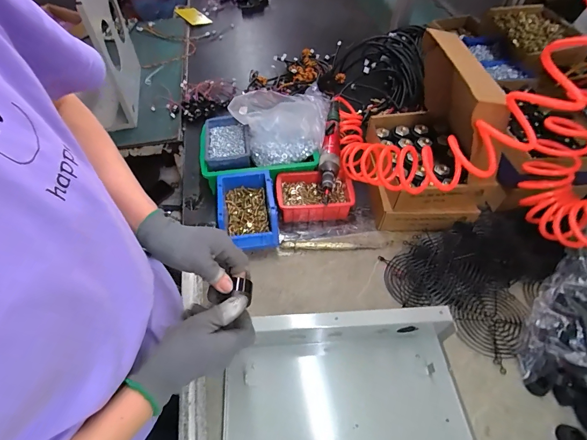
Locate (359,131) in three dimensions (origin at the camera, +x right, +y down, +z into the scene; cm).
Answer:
(14.7, -20.3, 76.8)

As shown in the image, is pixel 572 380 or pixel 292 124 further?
pixel 292 124

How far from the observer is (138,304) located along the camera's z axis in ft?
1.06

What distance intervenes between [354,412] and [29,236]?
0.44 meters

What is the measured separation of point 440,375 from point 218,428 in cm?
32.6

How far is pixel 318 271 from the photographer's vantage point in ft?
2.03

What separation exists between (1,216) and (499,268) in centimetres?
67.1

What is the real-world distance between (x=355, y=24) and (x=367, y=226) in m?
0.91

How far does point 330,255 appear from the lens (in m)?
0.64

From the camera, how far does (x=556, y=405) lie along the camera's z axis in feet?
1.63

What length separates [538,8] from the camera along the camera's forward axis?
3.384ft

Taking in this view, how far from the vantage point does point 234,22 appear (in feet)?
4.25

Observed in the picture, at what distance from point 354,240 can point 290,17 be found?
1102 millimetres

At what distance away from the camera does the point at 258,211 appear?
0.66 meters

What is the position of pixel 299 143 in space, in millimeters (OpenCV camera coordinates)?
(12, -161, 700)

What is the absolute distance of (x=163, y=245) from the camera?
0.39 m

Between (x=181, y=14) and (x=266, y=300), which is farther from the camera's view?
(x=181, y=14)

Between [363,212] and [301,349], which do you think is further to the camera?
[363,212]

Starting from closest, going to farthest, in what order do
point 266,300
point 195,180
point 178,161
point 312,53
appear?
point 266,300 → point 195,180 → point 178,161 → point 312,53

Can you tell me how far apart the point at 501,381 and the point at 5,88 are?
0.67 meters

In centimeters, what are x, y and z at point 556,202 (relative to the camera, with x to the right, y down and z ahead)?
(41.6, -2.8, 55.6)

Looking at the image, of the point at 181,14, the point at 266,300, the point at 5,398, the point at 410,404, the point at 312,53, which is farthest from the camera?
the point at 181,14

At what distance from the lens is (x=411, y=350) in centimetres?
51.2
